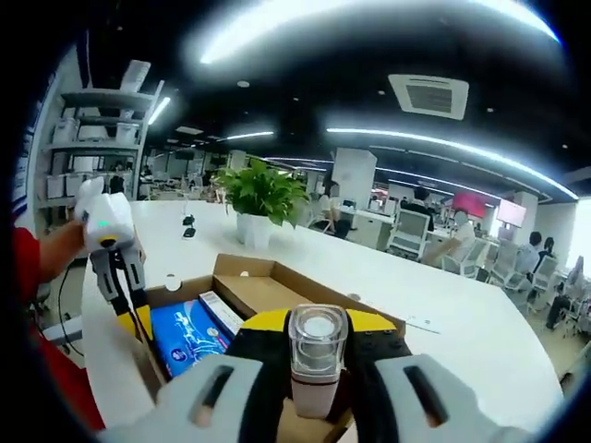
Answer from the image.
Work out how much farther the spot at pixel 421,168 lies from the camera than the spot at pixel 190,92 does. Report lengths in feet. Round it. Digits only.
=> 5
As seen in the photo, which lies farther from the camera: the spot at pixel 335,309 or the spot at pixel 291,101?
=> spot at pixel 291,101
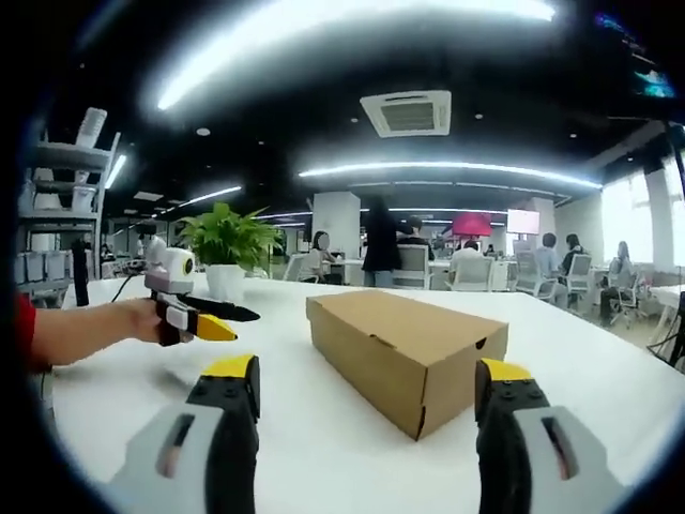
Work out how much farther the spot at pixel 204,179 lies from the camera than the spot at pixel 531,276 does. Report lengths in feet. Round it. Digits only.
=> 5
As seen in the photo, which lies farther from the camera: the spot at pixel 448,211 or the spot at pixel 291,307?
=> spot at pixel 448,211
